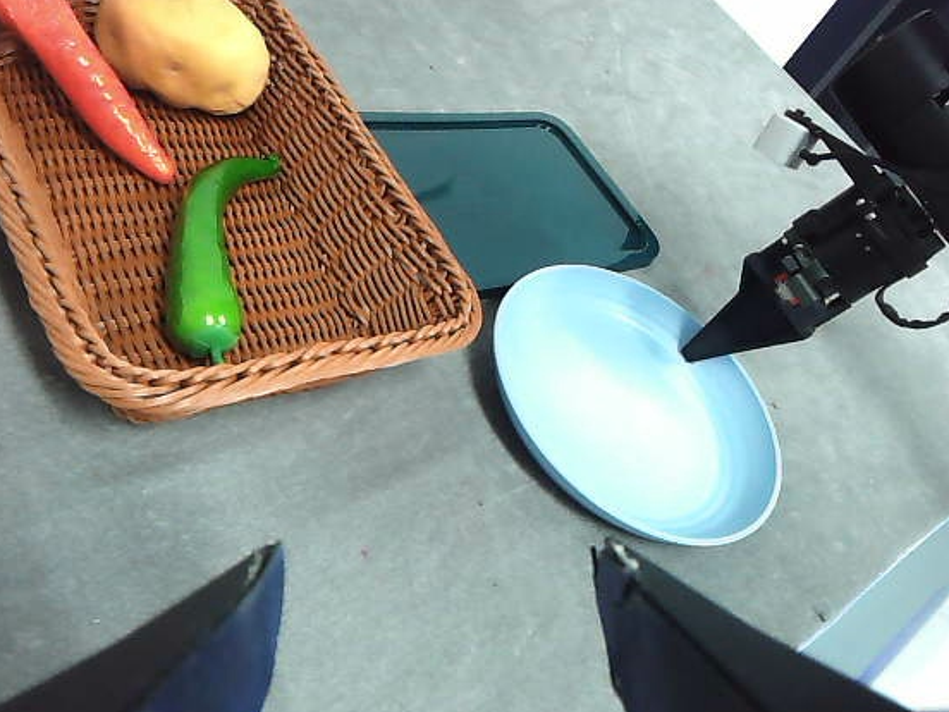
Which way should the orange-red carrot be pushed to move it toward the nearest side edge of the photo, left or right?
left
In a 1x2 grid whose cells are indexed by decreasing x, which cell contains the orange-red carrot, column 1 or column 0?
column 1
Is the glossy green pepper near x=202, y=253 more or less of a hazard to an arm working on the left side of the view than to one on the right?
more
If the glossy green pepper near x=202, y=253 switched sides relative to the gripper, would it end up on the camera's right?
yes
